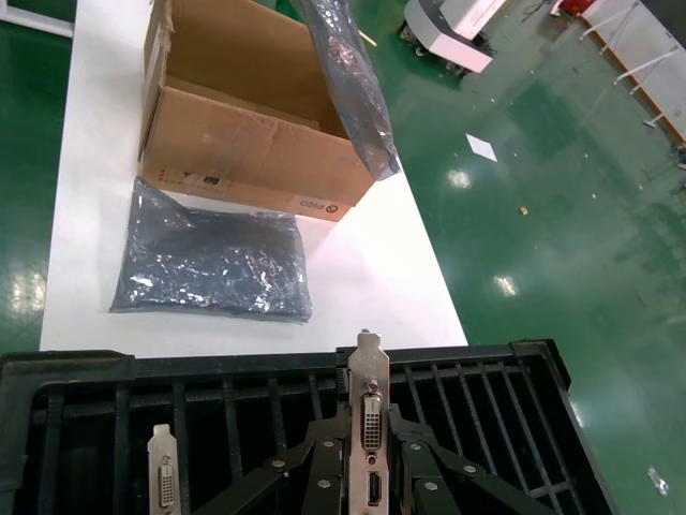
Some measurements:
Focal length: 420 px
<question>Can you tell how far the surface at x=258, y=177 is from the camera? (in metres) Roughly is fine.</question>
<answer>Depth: 0.57 metres.</answer>
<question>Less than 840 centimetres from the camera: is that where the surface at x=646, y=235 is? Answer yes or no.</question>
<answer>yes</answer>
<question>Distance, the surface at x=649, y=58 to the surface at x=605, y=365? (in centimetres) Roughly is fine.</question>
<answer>~549 centimetres</answer>
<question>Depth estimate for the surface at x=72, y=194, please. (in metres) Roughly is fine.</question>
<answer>Estimated at 0.49 metres.</answer>
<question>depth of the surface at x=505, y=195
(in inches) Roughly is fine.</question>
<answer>It's about 107 inches away.</answer>
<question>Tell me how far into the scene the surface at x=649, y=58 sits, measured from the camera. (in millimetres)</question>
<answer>The camera is 5715 millimetres from the surface at x=649, y=58.</answer>
